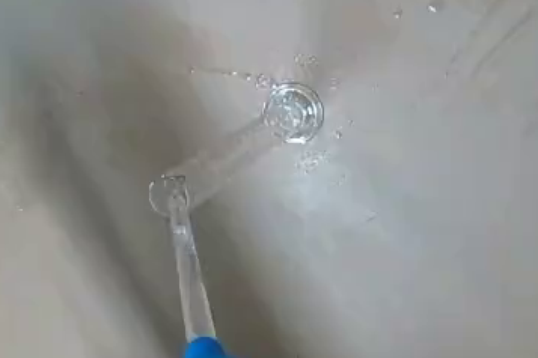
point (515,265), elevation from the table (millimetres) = 0
